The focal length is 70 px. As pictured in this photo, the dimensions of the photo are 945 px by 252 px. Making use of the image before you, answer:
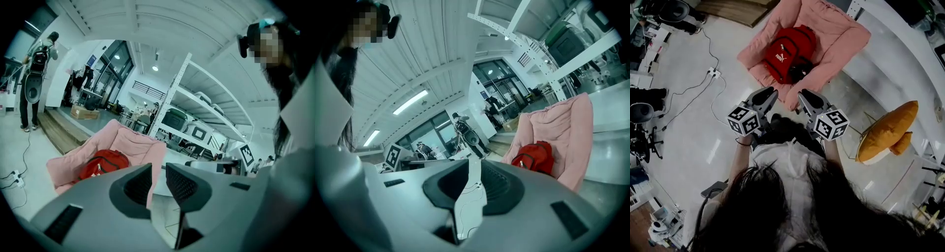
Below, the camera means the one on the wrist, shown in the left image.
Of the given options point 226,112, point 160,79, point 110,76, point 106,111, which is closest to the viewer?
point 226,112

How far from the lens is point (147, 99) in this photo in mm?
5797

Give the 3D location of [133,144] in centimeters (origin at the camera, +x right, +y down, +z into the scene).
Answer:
(-21.6, 15.8, 63.0)

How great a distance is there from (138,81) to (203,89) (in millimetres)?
6116

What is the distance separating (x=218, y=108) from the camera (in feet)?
3.05

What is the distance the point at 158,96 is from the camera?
5.92m

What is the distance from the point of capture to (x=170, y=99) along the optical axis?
678 mm

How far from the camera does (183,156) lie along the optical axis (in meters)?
1.33

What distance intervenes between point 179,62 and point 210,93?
12.263 ft

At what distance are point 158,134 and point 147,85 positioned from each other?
4664mm

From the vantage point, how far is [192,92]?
1.24 m

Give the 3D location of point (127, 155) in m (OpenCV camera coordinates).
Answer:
(-0.274, 0.259, 0.620)

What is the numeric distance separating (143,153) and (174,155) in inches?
30.68

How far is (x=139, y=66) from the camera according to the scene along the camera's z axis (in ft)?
15.72

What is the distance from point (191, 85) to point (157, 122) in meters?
0.94

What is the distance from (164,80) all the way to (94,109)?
18.916 ft

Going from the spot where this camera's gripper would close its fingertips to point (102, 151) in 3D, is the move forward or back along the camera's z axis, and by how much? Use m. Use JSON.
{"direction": "forward", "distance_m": 0.346}

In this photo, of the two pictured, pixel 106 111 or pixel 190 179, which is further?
pixel 106 111

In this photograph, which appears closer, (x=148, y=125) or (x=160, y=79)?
(x=148, y=125)

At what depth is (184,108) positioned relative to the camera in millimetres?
1221

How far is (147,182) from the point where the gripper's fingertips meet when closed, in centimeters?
4.1

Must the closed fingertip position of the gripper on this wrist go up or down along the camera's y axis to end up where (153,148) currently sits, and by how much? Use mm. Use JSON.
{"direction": "down", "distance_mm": 144}

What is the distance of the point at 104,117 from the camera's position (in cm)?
270.4

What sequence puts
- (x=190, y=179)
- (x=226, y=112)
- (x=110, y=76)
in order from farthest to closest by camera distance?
(x=110, y=76) > (x=226, y=112) > (x=190, y=179)

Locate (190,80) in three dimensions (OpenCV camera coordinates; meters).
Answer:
(0.502, -0.704, 0.982)

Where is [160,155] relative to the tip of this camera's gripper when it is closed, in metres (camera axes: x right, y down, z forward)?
(0.014, 0.187, 0.478)

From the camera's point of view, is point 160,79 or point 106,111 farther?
point 160,79
